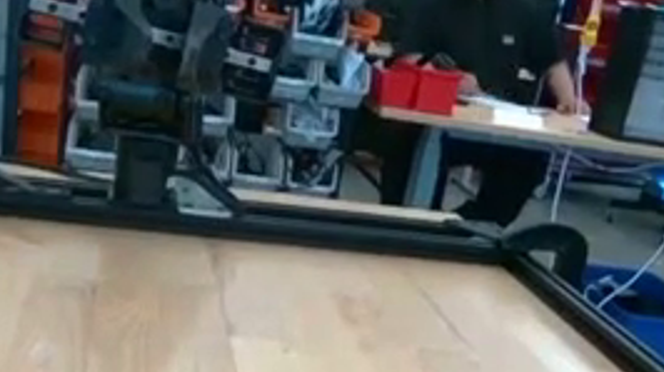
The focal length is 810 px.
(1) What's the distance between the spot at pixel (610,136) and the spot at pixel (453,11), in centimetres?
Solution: 60.1
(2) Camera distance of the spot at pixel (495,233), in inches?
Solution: 33.4
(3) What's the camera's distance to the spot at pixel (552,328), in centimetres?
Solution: 68.5
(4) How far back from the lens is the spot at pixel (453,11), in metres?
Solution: 2.557
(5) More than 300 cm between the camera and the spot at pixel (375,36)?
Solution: no
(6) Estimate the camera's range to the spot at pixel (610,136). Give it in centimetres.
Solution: 254.1
